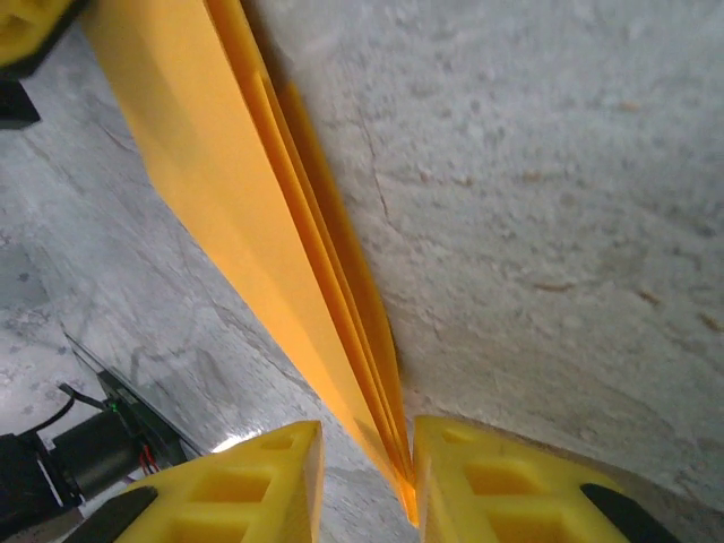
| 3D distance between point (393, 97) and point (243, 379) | 5.4in |
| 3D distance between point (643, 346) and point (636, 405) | 0.4in |
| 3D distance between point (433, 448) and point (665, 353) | 1.5in |
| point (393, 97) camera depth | 2.9in |
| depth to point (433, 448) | 3.0in |
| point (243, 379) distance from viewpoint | 7.0in |
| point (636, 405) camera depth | 2.5in |
